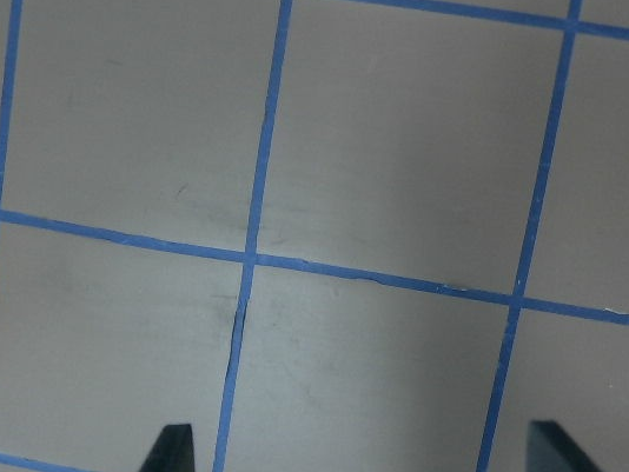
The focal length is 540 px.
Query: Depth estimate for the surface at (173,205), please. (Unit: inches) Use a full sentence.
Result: From where the picture was taken, the surface at (173,205) is about 19.4 inches away.
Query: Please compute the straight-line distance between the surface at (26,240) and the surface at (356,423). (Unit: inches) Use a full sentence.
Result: The direct distance between the surface at (26,240) and the surface at (356,423) works out to 13.8 inches.
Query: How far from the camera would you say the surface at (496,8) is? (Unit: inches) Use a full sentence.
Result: From where the picture was taken, the surface at (496,8) is about 18.0 inches away.
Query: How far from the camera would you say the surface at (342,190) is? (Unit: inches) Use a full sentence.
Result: From the lens, the surface at (342,190) is about 19.0 inches away.
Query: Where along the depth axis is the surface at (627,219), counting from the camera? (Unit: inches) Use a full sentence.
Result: The surface at (627,219) appears at a camera distance of 18.4 inches.
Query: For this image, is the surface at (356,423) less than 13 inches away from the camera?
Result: No.
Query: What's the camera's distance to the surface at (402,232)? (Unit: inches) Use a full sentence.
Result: Seen from the camera, the surface at (402,232) lies at a depth of 19.0 inches.
